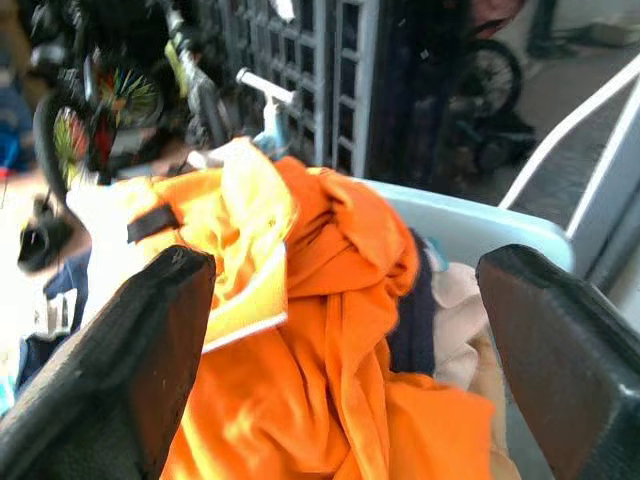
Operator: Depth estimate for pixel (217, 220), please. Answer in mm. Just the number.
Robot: 216
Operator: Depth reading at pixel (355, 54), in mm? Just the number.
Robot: 1052
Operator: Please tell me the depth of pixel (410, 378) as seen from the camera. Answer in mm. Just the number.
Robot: 231
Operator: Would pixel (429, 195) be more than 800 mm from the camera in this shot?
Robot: no
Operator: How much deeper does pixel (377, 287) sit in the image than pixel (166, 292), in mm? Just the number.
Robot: 155
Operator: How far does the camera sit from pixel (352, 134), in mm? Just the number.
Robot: 1158
